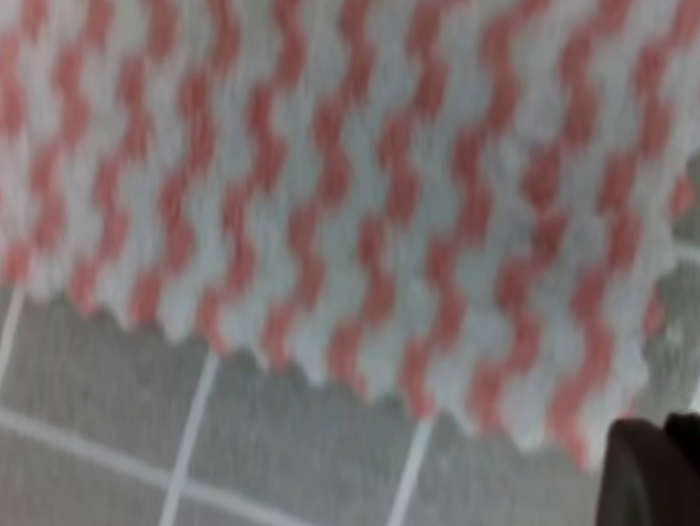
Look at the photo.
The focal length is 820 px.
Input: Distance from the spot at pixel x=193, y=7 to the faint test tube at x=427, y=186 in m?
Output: Faint test tube not visible
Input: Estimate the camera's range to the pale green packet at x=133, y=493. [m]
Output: Can't see any pale green packet
